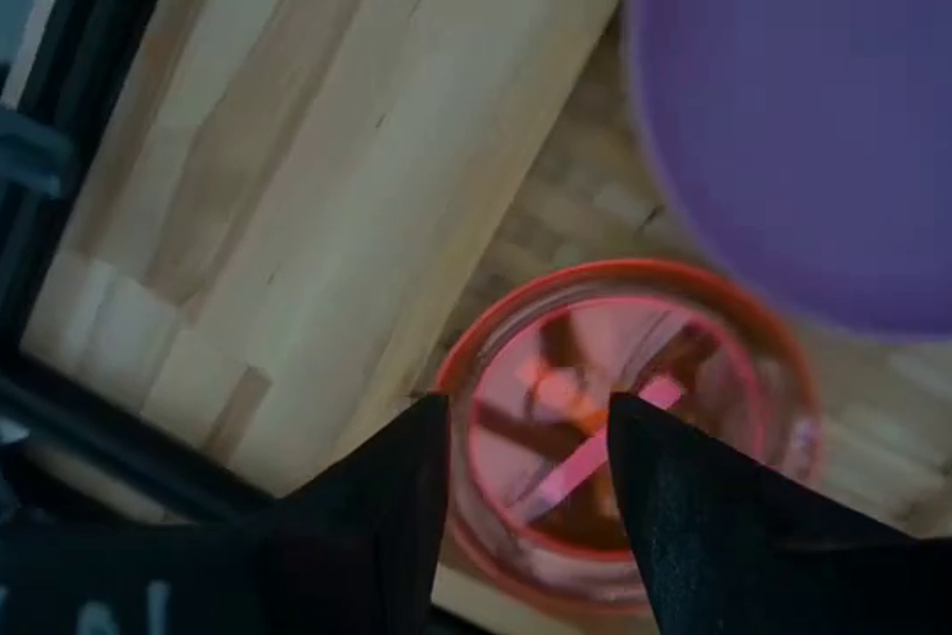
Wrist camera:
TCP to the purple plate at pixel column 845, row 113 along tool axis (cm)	10.4
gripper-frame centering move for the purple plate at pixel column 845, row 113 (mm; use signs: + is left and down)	[-108, -57]
